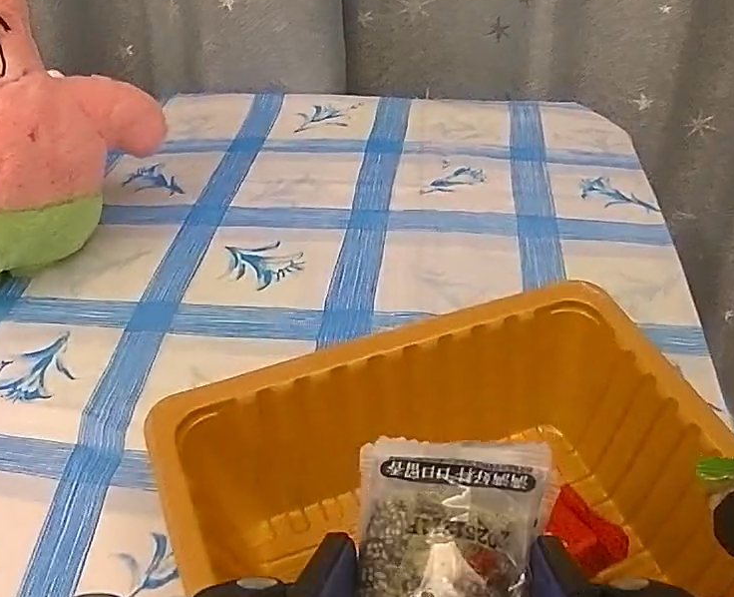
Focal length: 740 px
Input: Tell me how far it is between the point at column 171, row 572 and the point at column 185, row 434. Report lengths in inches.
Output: A straight line from the point at column 171, row 572 to the point at column 185, row 434 would be 3 in long.
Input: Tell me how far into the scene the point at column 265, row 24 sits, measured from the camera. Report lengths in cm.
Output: From the viewpoint of this photo, the point at column 265, row 24 is 65 cm away.
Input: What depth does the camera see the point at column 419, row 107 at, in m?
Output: Along the camera's viewing axis, the point at column 419, row 107 is 0.67 m out.
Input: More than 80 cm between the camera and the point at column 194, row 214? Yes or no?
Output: no
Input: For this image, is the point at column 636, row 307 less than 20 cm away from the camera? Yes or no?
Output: no
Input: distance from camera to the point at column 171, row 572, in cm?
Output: Measured from the camera, the point at column 171, row 572 is 31 cm away.
